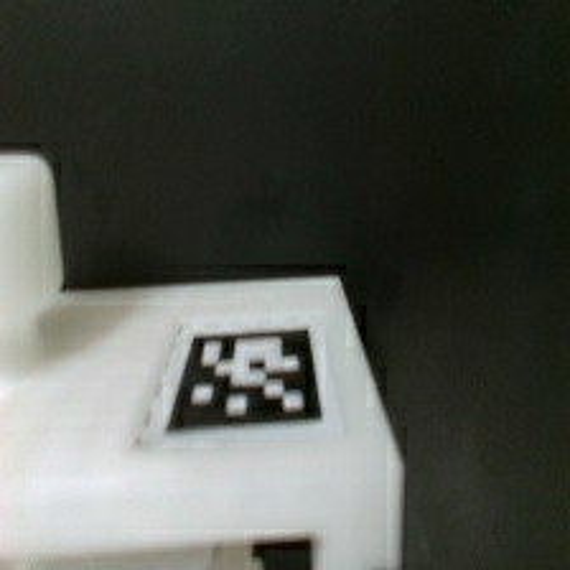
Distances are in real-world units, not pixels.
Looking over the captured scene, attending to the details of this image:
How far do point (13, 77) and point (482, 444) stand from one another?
112 millimetres

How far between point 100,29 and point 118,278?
0.028m

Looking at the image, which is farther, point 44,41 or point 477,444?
point 477,444

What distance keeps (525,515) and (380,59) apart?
75 mm

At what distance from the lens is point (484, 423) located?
9.7 centimetres

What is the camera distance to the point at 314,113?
0.082 meters

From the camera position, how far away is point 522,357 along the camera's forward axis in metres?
0.094

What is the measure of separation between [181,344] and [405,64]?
0.176ft

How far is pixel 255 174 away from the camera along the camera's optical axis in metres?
0.084

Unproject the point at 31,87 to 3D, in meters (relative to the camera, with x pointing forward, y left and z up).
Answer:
(0.079, 0.050, 0.021)

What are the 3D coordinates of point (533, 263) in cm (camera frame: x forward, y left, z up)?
(9.0, -5.5, 0.2)

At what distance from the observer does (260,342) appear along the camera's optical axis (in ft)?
0.237

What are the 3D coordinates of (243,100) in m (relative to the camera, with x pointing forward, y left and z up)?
(0.081, 0.009, 0.020)

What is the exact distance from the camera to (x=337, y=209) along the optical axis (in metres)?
0.086

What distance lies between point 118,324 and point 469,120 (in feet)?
0.245

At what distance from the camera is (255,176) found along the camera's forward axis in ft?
0.276

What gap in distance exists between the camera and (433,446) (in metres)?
0.097

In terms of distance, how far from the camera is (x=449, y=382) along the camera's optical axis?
0.095 m

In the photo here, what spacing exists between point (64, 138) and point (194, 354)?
39 mm
